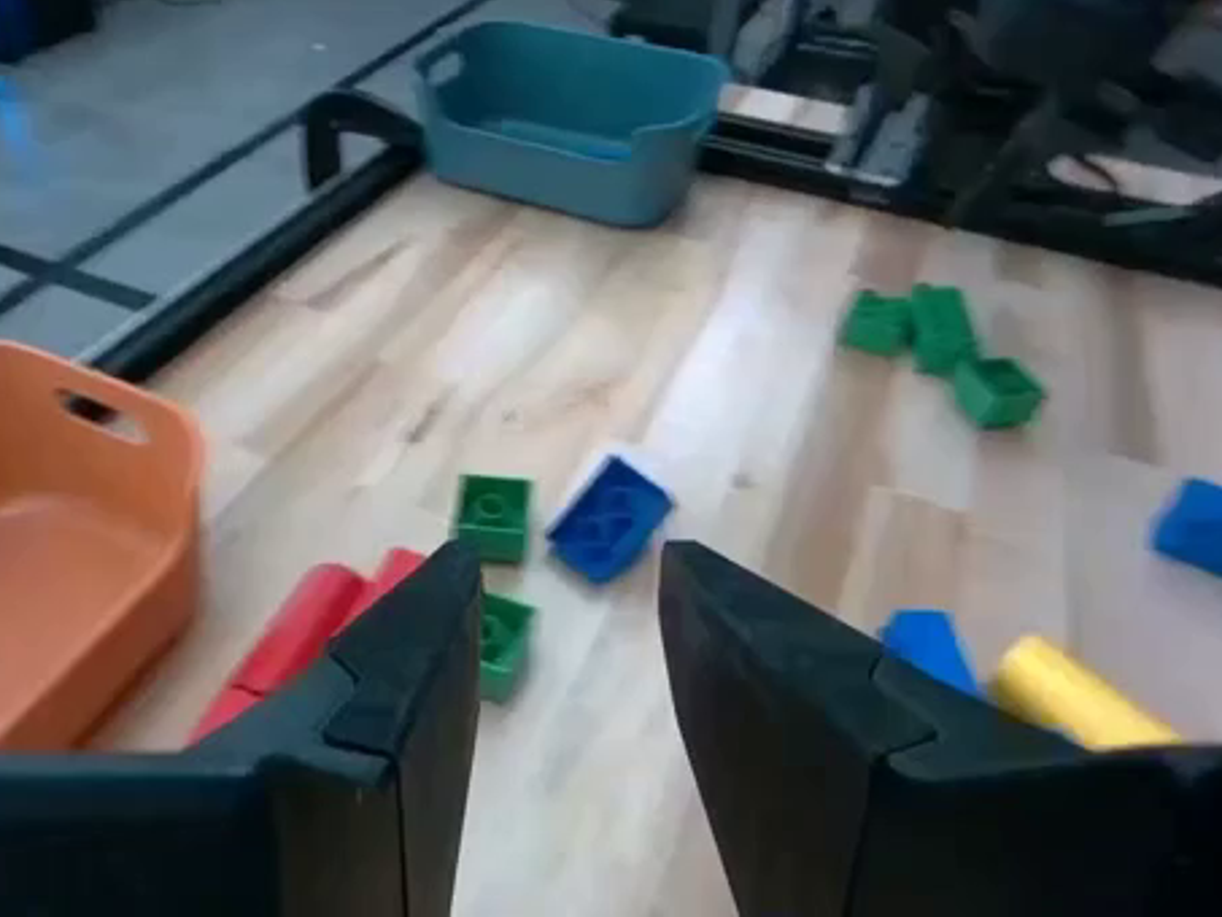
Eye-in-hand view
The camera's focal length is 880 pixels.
Operator: Would a 8.9 centimetres slot accommodate the blue block at (621, 508) widthwise? True or false?
Robot: true
Operator: Estimate depth: the blue block at (621, 508). Reply in plain English.
Robot: Close to 37.6 centimetres.
